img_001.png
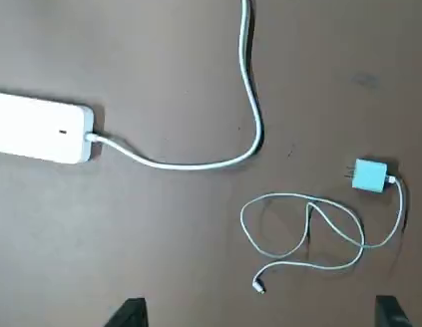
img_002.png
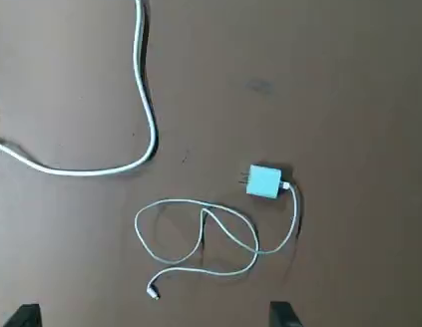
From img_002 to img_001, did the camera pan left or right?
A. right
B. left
B. left
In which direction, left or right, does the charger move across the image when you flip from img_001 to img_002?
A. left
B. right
A. left
